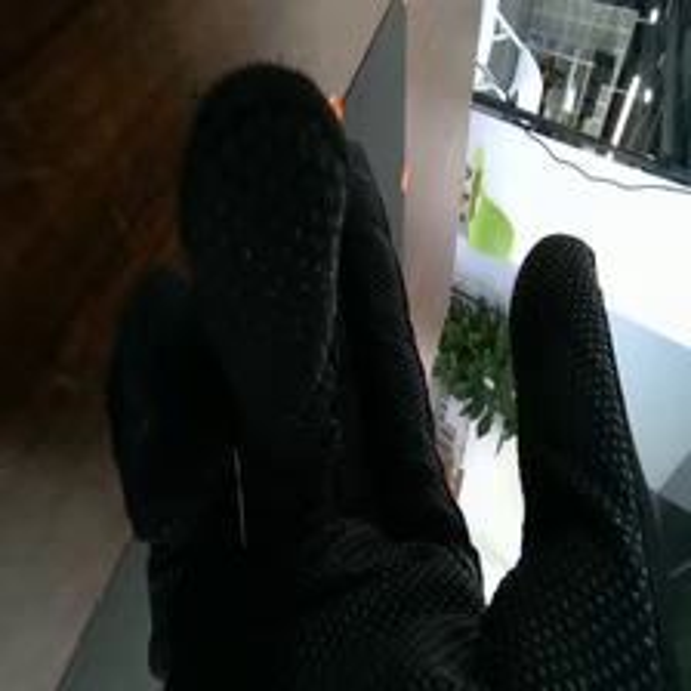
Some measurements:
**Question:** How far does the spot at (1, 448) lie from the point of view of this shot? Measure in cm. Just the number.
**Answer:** 8.7

